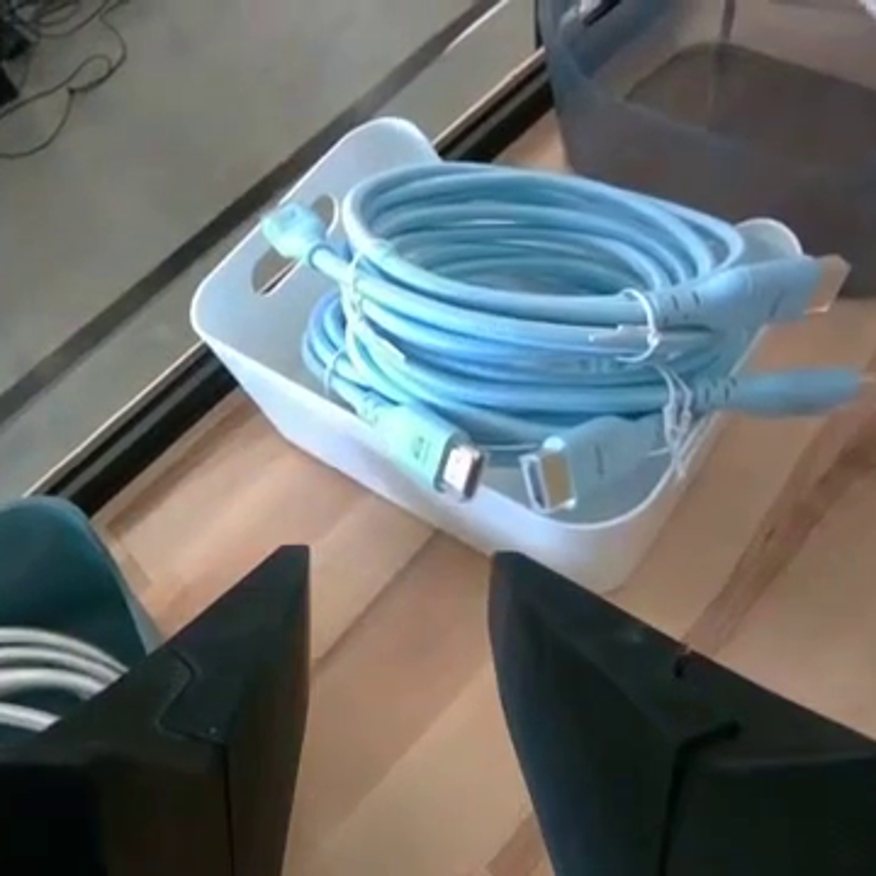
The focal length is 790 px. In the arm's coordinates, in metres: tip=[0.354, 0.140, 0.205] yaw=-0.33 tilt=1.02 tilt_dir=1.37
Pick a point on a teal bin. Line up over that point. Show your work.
Teal bin: pixel (6, 597)
Spot straight below the gripper: (478, 857)
Offset right in the picture ≈ -0.173 m
Offset up in the picture ≈ 0.091 m
Picture right, in the arm's axes = (cos(yaw), sin(yaw)) = (cos(-0.33), sin(-0.33)) = (0.946, -0.324)
Picture up, in the arm's axes = (-sin(yaw), cos(yaw)) = (0.324, 0.946)
Move = offset right * picture right + offset up * picture up = -0.173 * (0.946, -0.324) + 0.091 * (0.324, 0.946) = (-0.134, 0.142) m
New position = tip + move = (0.354, 0.140) + (-0.134, 0.142) = (0.220, 0.282) m
Distance to move = sqrt((-0.134)^2 + 0.142^2) = 0.195 m
Lined up to begin with (within 0.02 m)? 0.195 >= 0.02, so no
